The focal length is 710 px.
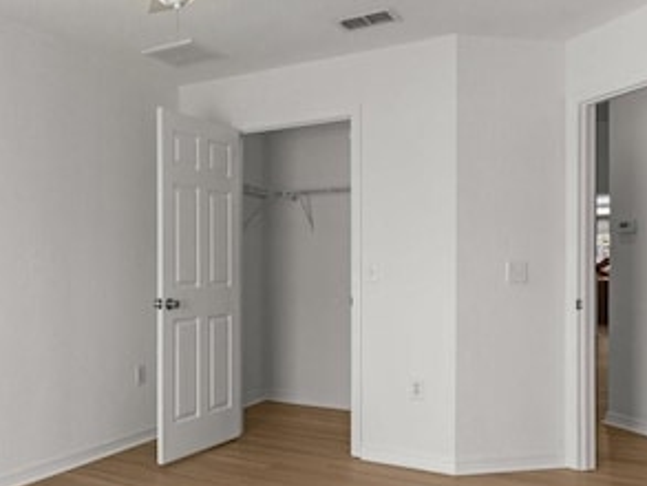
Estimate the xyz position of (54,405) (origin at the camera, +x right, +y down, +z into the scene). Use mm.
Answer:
(-1466, 885, 3659)

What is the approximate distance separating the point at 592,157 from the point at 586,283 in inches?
27.1

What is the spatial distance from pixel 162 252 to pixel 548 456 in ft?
8.03

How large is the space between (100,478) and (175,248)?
1.36 metres

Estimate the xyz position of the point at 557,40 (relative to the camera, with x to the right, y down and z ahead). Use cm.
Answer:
(124, -109, 431)

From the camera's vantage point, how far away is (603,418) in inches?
218

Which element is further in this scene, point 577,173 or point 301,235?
point 301,235

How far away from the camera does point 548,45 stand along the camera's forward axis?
431 cm

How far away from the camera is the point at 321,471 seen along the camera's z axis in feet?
13.0

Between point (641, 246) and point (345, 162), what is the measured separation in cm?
210

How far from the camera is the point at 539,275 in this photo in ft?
14.0

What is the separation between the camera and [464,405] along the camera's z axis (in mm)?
4092

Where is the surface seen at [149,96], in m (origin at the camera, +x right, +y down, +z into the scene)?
(-1.14, -0.95, 4.58)

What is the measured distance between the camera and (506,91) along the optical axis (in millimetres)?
4247

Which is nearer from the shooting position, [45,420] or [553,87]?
[45,420]

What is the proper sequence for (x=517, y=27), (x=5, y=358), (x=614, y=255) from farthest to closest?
1. (x=614, y=255)
2. (x=517, y=27)
3. (x=5, y=358)

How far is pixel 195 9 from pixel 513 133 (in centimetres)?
188

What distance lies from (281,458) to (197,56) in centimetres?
241

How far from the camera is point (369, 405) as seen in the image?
14.1 feet

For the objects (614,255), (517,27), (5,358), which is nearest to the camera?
(5,358)

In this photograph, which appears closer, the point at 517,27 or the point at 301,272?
the point at 517,27

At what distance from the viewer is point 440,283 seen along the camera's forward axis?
4.16m

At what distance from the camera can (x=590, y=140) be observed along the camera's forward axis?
4310 millimetres
